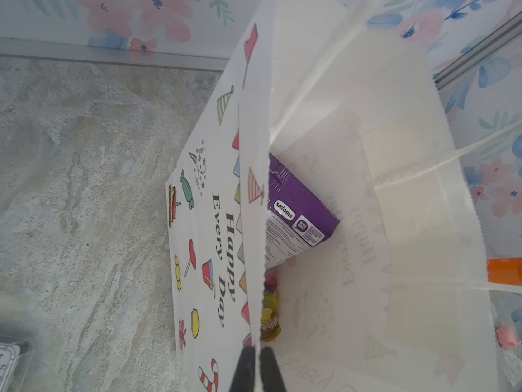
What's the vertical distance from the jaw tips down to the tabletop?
about 253 mm

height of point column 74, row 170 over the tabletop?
about 0 mm

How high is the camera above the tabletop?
about 349 mm

